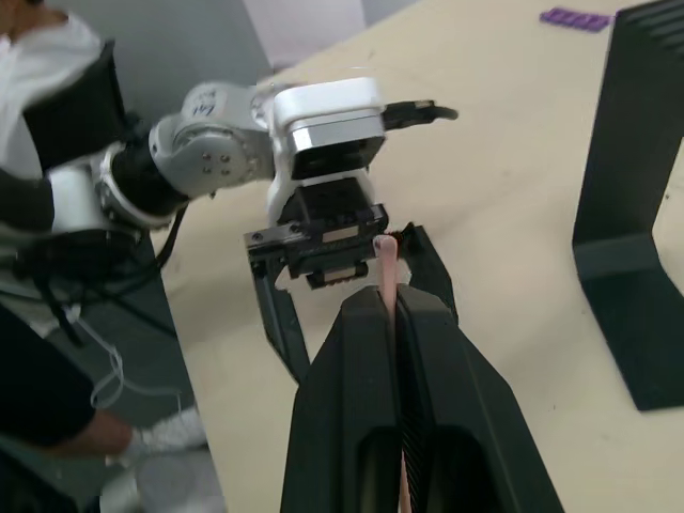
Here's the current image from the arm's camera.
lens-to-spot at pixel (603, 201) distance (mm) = 272
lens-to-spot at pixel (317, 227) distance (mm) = 213
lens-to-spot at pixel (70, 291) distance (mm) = 318
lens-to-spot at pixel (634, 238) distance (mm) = 292
